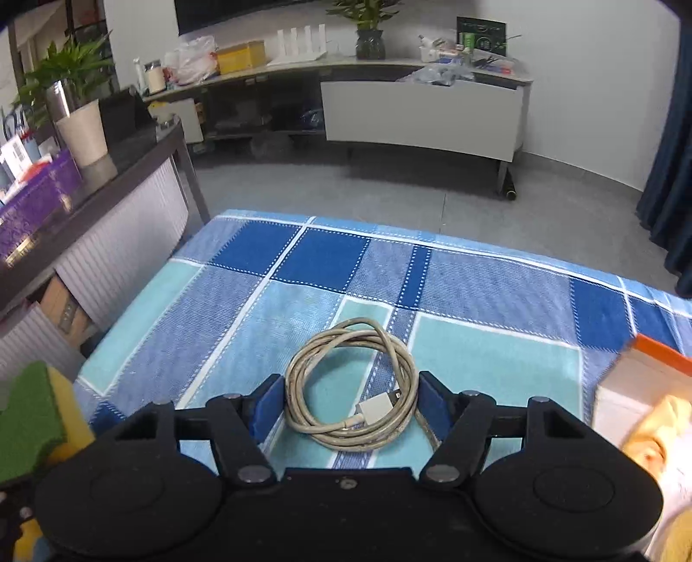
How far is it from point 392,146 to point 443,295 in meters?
1.29

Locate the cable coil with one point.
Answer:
(350, 385)

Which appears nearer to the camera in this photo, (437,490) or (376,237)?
(437,490)

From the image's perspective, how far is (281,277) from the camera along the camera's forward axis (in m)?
0.23

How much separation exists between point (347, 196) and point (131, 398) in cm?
98.8

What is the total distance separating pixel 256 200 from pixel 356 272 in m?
0.98

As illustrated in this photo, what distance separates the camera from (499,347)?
181 mm

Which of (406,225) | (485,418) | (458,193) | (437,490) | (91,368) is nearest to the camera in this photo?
(437,490)

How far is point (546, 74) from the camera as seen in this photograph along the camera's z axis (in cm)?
86.4

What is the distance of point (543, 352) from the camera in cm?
17.5

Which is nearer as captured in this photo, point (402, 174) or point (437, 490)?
point (437, 490)

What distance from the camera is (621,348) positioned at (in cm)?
16.7

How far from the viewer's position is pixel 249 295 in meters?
0.23

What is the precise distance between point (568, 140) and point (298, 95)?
3.768ft

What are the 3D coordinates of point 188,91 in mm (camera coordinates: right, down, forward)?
(-669, -883, 1009)

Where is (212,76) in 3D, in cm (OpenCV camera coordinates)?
(-59.5, -98.6, 105.0)

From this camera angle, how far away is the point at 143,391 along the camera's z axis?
6.79 inches

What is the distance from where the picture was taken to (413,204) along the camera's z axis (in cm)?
100.1
